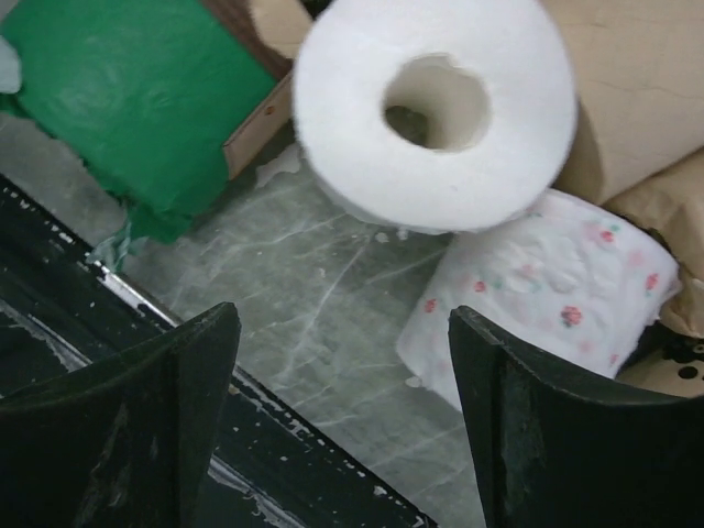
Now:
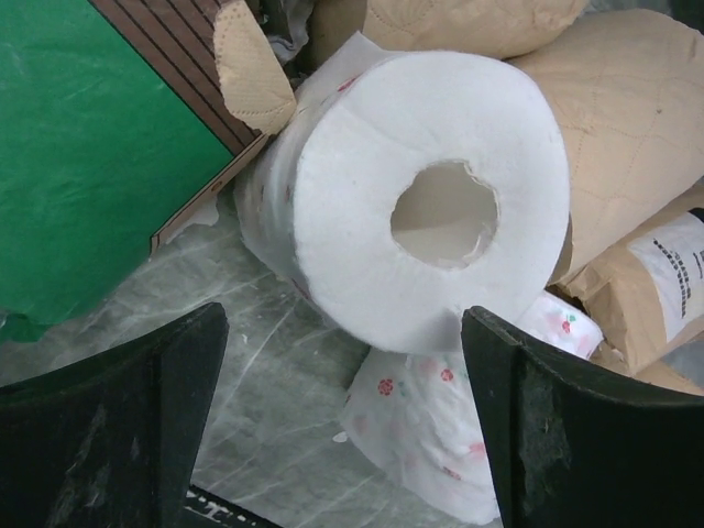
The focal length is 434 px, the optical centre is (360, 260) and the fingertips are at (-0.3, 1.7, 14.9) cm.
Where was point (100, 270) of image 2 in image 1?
[187, 167]
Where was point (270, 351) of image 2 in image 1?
[344, 286]
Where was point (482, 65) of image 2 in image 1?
out of view
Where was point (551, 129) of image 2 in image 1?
[537, 14]
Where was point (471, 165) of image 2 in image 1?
[454, 58]
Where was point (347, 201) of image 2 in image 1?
[339, 90]
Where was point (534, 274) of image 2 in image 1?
[538, 162]
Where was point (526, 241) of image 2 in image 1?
[524, 128]
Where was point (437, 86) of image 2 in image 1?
out of view
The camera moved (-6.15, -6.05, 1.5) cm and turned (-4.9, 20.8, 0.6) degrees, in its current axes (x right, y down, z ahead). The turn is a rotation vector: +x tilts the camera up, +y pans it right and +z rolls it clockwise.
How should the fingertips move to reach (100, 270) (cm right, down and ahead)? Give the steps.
Match in image 1: (187, 167)
Lens distortion: small
With the camera's turn undone = (187, 167) rotated by (4.9, -20.8, -0.6) degrees = (-49, 100)
Parallax in y = 100 − 270 = -170 px
Pixels from centre = 100 − 260 = -160 px
Depth = (focal length × move down − pixels from centre × move ahead) ÷ parallax = (434 × (-6.05) − (-160) × 1.5) ÷ (-170) = (-2625.7 − (-240)) ÷ (-170) = -2385.7 ÷ (-170) = 14.0 cm
Right of the camera = (x − centre x) × depth ÷ focal length = (100 − 360) × 14.0 ÷ 434 = -8.4 cm
Down from the camera = (y − centre y) × depth ÷ focal length = (270 − 260) × 14.0 ÷ 434 = 0.3 cm
Offset = (right, down, depth) − fingertips = (-8.4, 0.3, 14.0) − (-0.3, 1.7, 14.9) = (-8.1, -1.4, -0.9) cm
Between the fingers? no
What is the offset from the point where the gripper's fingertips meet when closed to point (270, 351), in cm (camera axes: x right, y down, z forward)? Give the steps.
Match in image 1: (344, 286)
Lens distortion: small
With the camera's turn undone = (344, 286) rotated by (4.9, -20.8, -0.6) degrees = (177, 250)
Parallax in y = 250 − 351 = -101 px
Pixels from centre = 250 − 260 = -10 px
Depth = (focal length × move down − pixels from centre × move ahead) ÷ parallax = (434 × (-6.05) − (-10) × 1.5) ÷ (-101) = (-2625.7 − (-15)) ÷ (-101) = -2610.7 ÷ (-101) = 25.8 cm
Right of the camera = (x − centre x) × depth ÷ focal length = (270 − 360) × 25.8 ÷ 434 = -5.4 cm
Down from the camera = (y − centre y) × depth ÷ focal length = (351 − 260) × 25.8 ÷ 434 = 5.4 cm
Offset = (right, down, depth) − fingertips = (-5.4, 5.4, 25.8) − (-0.3, 1.7, 14.9) = (-5.1, 3.7, 10.9) cm
Between the fingers? no
